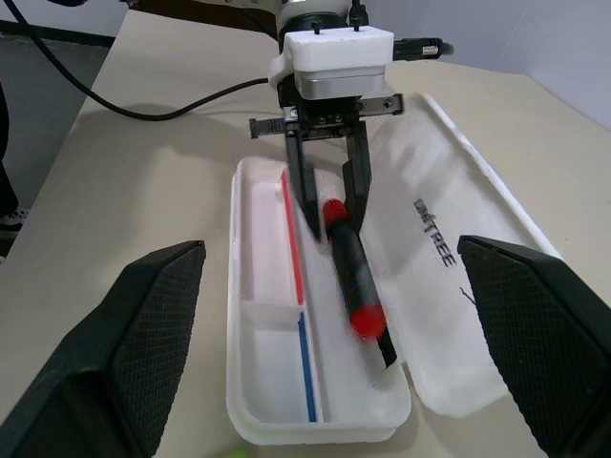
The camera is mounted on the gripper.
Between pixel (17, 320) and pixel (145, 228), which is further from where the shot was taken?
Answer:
pixel (145, 228)
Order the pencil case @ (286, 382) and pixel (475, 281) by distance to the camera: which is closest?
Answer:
pixel (475, 281)
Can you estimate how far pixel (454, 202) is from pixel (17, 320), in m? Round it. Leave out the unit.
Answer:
0.24
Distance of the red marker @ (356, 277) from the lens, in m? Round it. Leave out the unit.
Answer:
0.21
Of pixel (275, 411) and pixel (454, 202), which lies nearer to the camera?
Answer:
pixel (275, 411)
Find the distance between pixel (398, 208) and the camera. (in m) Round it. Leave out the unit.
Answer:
0.26
